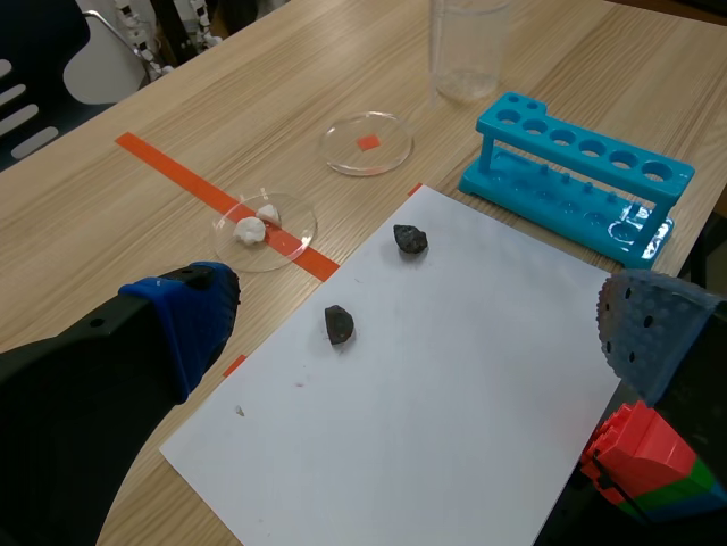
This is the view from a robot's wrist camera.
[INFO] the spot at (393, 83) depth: 20.3 in.
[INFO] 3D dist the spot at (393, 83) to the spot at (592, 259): 12.1 in.
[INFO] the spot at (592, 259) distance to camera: 13.9 in.
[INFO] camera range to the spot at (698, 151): 16.4 in.
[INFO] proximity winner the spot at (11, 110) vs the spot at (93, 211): The spot at (93, 211).
